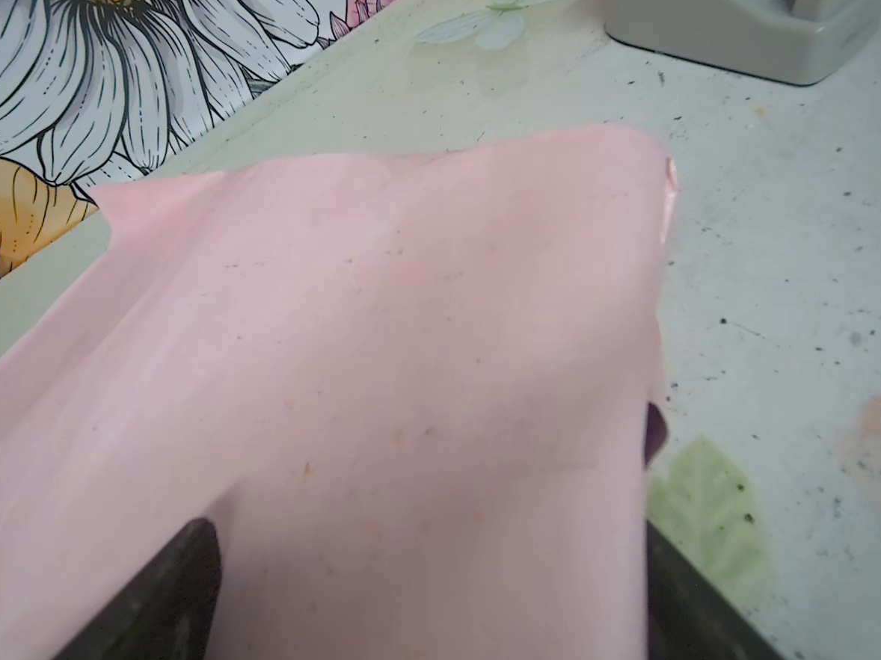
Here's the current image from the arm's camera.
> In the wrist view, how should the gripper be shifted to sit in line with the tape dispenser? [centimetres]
Right 14.4 cm, then up 8.1 cm
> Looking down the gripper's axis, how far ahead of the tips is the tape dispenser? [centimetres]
19.0 cm
